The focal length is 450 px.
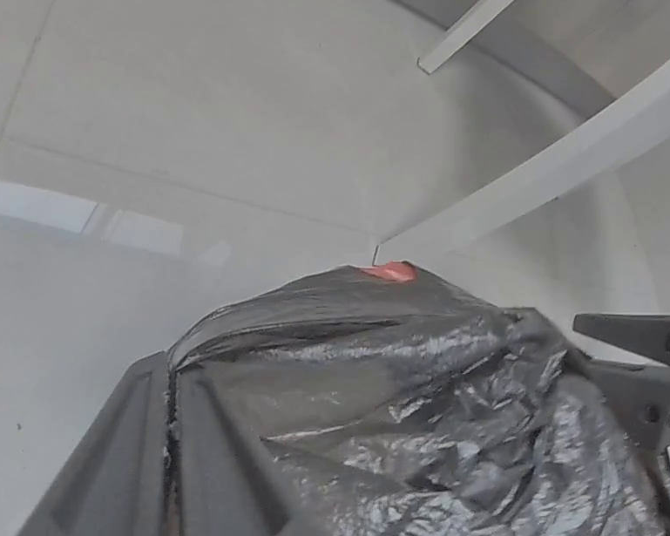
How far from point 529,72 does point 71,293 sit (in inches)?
38.54

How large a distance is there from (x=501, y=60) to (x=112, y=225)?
2.829ft

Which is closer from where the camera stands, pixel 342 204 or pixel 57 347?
pixel 57 347

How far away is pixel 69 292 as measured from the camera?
279mm

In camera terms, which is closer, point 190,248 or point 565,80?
point 190,248

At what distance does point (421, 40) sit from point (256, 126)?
430mm

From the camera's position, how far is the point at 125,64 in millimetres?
351

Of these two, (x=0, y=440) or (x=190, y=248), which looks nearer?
(x=0, y=440)

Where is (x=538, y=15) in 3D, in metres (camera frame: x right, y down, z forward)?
(0.386, -0.402, 0.722)

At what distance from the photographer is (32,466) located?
0.785 feet

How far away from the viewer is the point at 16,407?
0.787ft

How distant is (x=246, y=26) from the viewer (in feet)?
1.531

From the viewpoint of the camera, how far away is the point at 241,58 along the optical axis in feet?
1.459

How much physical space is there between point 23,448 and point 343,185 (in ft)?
1.224

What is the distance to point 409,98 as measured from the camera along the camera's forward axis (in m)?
0.617

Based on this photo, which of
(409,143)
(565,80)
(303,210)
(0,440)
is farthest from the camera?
(565,80)

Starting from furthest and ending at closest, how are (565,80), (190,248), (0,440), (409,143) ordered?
(565,80) > (409,143) > (190,248) > (0,440)

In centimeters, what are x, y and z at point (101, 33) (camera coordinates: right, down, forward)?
(-21.1, -21.7, 34.2)

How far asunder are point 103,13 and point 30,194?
21.5 cm

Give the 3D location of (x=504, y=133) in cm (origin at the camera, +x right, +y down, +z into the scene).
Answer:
(29.5, -20.8, 76.4)

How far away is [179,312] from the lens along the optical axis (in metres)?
0.330

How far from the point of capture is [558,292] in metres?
0.707

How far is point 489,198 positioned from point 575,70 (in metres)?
0.759
